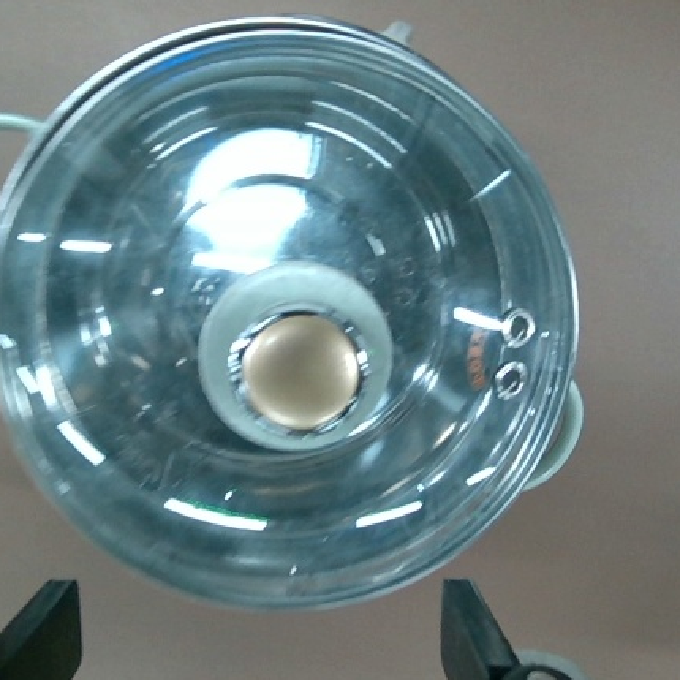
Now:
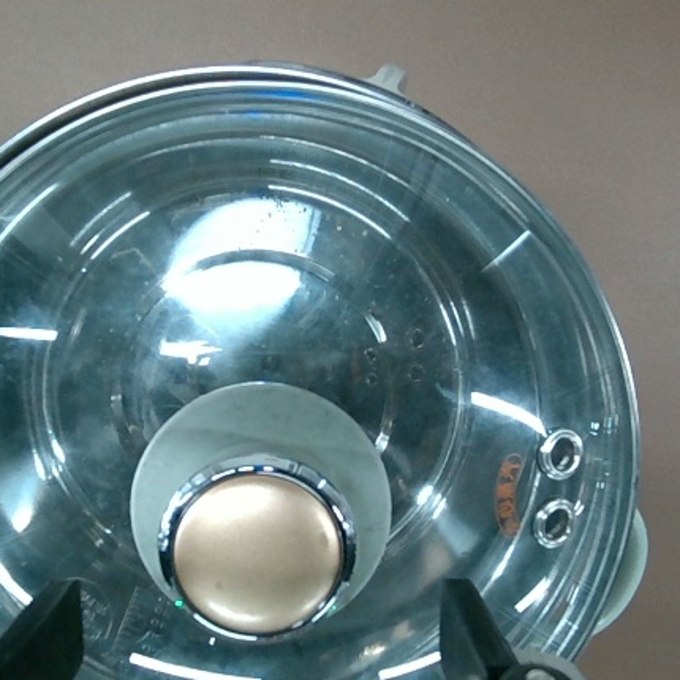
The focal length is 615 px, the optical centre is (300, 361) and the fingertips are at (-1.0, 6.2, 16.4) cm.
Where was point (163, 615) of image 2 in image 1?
[199, 468]
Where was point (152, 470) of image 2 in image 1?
[219, 322]
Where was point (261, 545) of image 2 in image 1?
[302, 365]
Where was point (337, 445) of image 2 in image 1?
[355, 308]
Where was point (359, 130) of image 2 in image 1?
[379, 73]
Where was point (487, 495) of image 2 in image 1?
[461, 358]
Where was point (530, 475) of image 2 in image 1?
[494, 352]
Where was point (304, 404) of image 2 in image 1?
[331, 277]
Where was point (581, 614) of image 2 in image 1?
[527, 456]
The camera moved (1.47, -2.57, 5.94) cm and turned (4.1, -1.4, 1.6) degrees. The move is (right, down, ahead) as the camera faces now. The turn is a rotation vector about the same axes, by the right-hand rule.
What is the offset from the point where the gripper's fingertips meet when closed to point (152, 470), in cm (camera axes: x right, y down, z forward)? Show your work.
In image 1: (219, 322)
Lens distortion: small
With the camera's turn undone = (219, 322) rotated by (-4.1, 1.4, -1.6) degrees = (234, 368)
Shift in y = 368 − 470 = -102 px
Pixels from centre = 368 − 361 = 7 px
Depth = (focal length × move down − pixels from centre × move ahead) / shift = (615 × (-2.57) − 7 × 5.94) / (-102) = (-1580.55 − 41.58) / (-102) = -1622.13 / (-102) = 15.9 cm
Right of the camera = (x − centre x) × depth / focal length = (152 − 300) × 15.9 / 615 = -3.8 cm
Down from the camera = (y − centre y) × depth / focal length = (470 − 361) × 15.9 / 615 = 2.8 cm
Offset = (right, down, depth) − fingertips = (-3.8, 2.8, 15.9) − (-1.0, 6.2, 16.4) = (-2.8, -3.4, -0.5) cm
Would the fingertips close on that exact spot? no
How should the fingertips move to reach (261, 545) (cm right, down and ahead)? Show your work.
In image 1: (302, 365)
Lens distortion: small
With the camera's turn undone = (302, 365) rotated by (-4.1, 1.4, -1.6) degrees = (318, 409)
Shift in y = 409 − 545 = -136 px
Pixels from centre = 409 − 361 = 48 px
Depth = (focal length × move down − pixels from centre × move ahead) / shift = (615 × (-2.57) − 48 × 5.94) / (-136) = (-1580.55 − 285.12) / (-136) = -1865.67 / (-136) = 13.7 cm
Right of the camera = (x − centre x) × depth / focal length = (261 − 300) × 13.7 / 615 = -0.9 cm
Down from the camera = (y − centre y) × depth / focal length = (545 − 361) × 13.7 / 615 = 4.1 cm
Offset = (right, down, depth) − fingertips = (-0.9, 4.1, 13.7) − (-1.0, 6.2, 16.4) = (0.1, -2.1, -2.7) cm
Would the fingertips close on that exact spot? no
